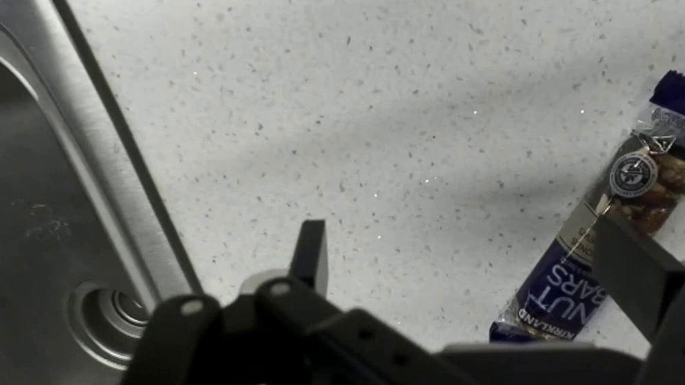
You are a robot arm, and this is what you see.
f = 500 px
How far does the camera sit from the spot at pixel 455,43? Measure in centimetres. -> Around 21.9 centimetres.
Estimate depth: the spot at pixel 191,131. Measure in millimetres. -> The depth is 268 millimetres.
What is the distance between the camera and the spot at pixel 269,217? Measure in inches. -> The spot at pixel 269,217 sits about 11.0 inches away.
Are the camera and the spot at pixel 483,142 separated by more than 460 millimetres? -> nope
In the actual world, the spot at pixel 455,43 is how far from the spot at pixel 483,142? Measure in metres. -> Approximately 0.049 metres.
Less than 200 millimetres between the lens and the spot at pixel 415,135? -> nope
